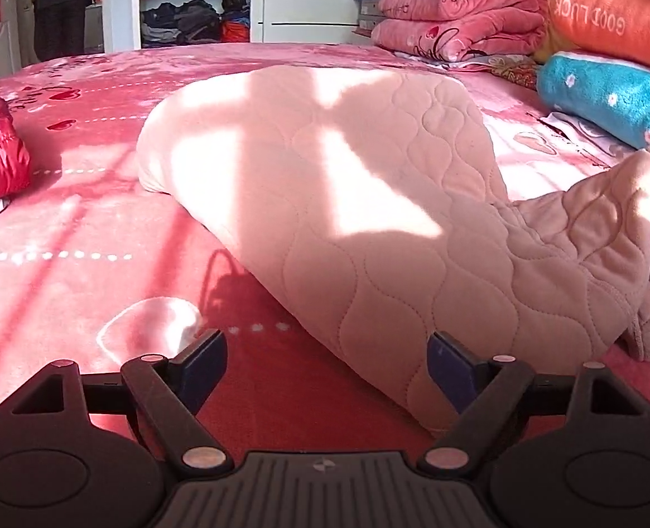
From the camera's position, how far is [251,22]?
2.09m

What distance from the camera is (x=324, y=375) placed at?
222 mm

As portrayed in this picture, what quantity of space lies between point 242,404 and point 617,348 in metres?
0.25

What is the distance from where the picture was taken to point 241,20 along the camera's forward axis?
2.12m

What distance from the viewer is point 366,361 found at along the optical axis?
0.21m

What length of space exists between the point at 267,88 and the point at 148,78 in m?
0.60

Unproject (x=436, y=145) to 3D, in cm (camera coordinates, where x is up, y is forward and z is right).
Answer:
(10.9, 36.5, 10.4)

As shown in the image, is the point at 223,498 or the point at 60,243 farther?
the point at 60,243

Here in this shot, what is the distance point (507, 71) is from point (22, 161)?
1.15 metres

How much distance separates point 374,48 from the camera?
4.725ft

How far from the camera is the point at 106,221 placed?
1.087 ft

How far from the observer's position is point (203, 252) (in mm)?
308

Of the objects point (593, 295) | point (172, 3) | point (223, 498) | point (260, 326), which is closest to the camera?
point (223, 498)

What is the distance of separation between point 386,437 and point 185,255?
19.8cm

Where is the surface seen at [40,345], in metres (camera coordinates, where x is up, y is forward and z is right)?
(-0.055, 0.214, -0.180)

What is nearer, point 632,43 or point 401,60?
point 632,43

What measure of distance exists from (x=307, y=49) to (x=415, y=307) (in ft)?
4.32

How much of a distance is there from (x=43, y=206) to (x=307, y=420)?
13.23 inches

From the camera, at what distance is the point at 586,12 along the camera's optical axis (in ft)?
1.75

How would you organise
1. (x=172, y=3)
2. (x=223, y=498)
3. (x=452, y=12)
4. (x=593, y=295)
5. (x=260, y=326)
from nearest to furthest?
(x=223, y=498)
(x=593, y=295)
(x=260, y=326)
(x=452, y=12)
(x=172, y=3)

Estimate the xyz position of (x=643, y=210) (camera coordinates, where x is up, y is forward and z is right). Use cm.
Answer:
(2.9, 19.9, 19.6)

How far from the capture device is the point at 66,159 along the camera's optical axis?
42.5 cm

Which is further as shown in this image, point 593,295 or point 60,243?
point 60,243
